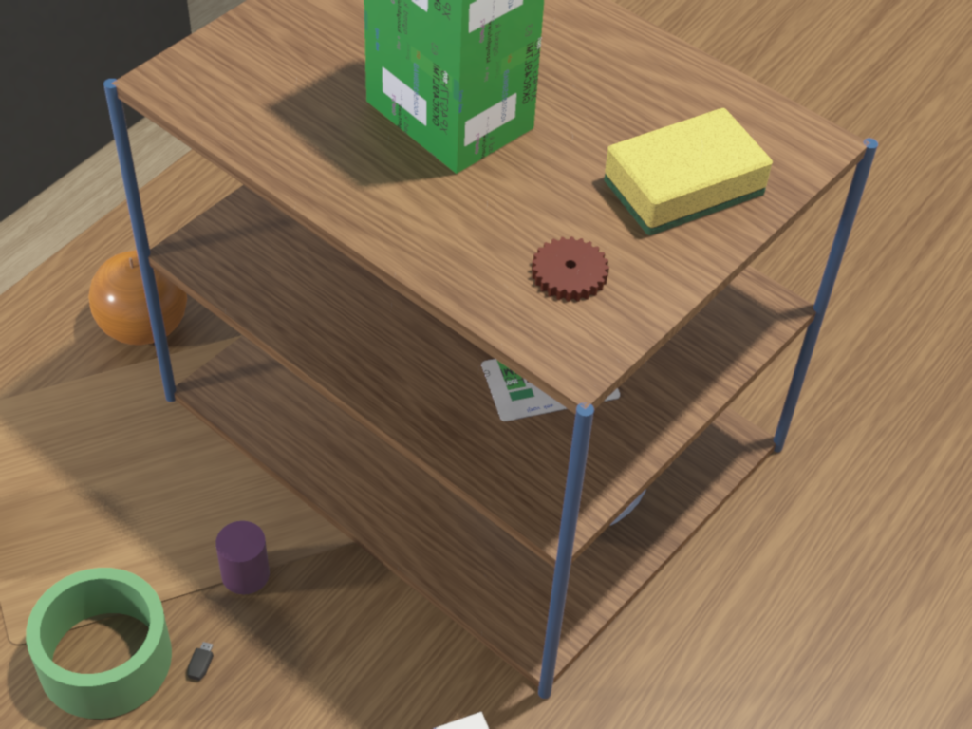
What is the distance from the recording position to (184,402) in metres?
1.259

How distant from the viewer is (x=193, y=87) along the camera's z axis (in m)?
1.015

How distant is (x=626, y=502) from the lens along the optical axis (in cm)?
101.5

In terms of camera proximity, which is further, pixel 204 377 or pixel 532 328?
pixel 204 377

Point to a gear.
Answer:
[570, 269]

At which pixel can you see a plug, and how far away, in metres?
(200, 662), 1.112 metres

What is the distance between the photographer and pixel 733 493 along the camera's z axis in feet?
4.036

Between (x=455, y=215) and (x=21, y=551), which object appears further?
(x=21, y=551)

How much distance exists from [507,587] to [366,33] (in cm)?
42.9

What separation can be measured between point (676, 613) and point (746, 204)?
0.349 meters

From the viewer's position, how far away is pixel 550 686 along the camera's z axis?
1098 millimetres

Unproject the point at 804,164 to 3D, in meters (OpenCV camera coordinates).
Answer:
(0.204, -0.128, 0.990)

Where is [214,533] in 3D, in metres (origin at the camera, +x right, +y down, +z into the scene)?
(-0.208, 0.130, 1.189)

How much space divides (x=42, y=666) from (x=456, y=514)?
0.326 metres

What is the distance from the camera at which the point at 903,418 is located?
1.289 metres

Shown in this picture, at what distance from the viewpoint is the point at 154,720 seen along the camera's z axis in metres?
1.090

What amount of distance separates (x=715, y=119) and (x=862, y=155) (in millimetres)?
108

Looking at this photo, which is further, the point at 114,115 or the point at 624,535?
the point at 624,535

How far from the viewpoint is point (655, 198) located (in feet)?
3.026
